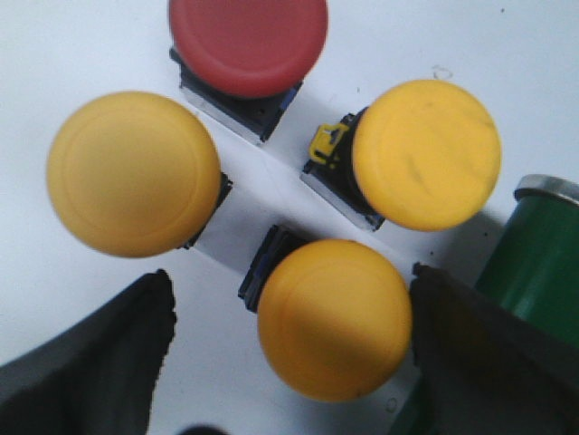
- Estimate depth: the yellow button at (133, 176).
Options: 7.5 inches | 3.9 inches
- 3.9 inches
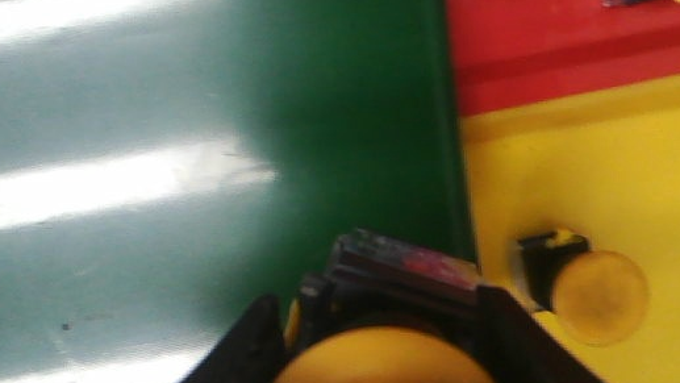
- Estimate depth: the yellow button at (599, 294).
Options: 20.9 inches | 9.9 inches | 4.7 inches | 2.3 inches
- 9.9 inches
